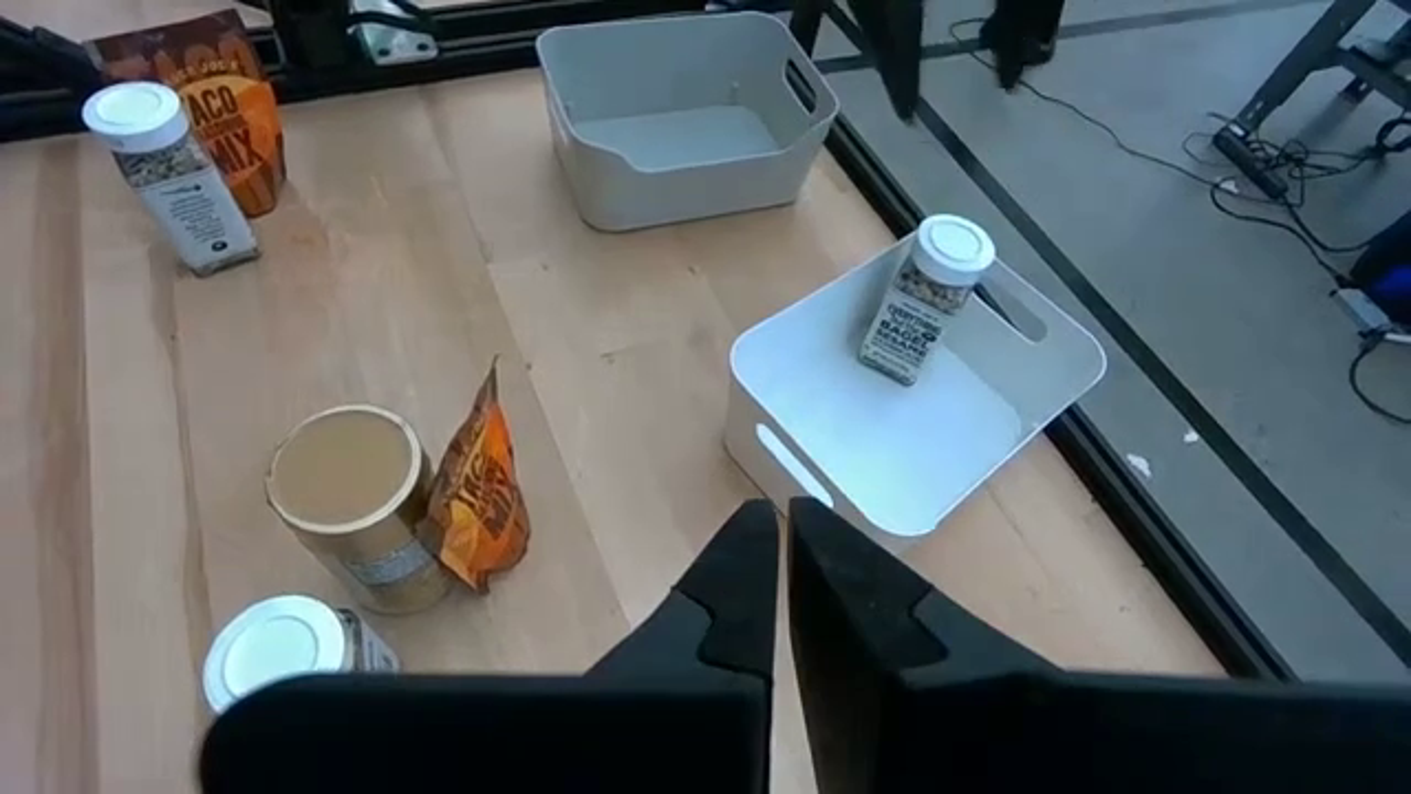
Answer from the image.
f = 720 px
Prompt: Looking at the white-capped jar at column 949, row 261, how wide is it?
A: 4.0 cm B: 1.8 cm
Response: A

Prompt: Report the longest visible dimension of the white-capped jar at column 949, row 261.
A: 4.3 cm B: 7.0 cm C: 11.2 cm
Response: C

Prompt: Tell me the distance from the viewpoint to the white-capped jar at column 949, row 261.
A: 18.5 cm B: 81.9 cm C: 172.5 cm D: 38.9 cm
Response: D

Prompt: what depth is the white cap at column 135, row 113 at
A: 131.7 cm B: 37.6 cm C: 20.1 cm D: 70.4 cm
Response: B

